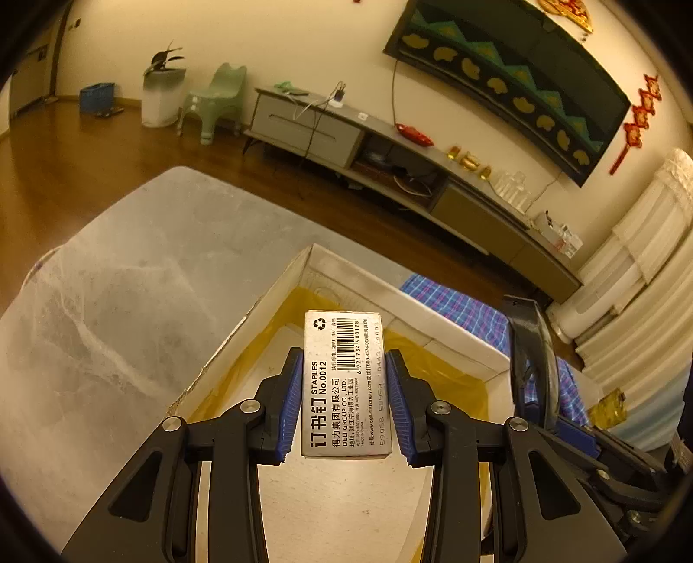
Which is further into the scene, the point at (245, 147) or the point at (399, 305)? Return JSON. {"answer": "point at (245, 147)"}
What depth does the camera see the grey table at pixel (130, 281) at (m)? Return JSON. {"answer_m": 0.242}
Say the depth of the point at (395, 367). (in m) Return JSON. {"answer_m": 0.100}
